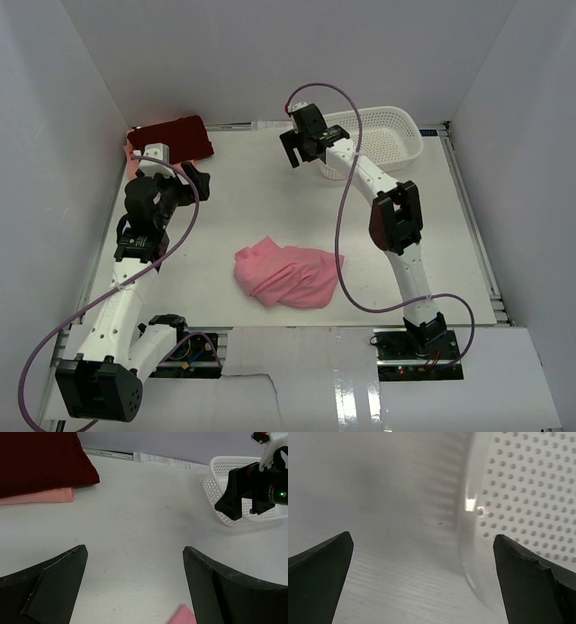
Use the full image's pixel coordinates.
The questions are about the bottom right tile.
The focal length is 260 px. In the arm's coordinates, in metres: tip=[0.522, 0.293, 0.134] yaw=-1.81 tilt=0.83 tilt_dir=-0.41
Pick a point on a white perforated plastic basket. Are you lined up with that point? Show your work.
White perforated plastic basket: pixel (565, 468)
Spot straight below the gripper: (406, 519)
Offset right in the image ~ 0.173 m
Offset up in the image ~ 0.055 m
Image right, in the arm's axes = (cos(yaw), sin(yaw)) = (cos(-1.81), sin(-1.81)) = (-0.237, -0.972)
Image up, in the arm's axes = (-sin(yaw), cos(yaw)) = (0.972, -0.237)
Move = offset right * image right + offset up * image up = 0.173 * (-0.237, -0.972) + 0.055 * (0.972, -0.237) = (0.012, -0.181) m
Target = tip + move = (0.522, 0.293) + (0.012, -0.181) = (0.534, 0.112) m
Distance to move = sqrt(0.012**2 + (-0.181)**2) = 0.181 m
Lined up (within 0.02 m)? 0.181 >= 0.02, so no
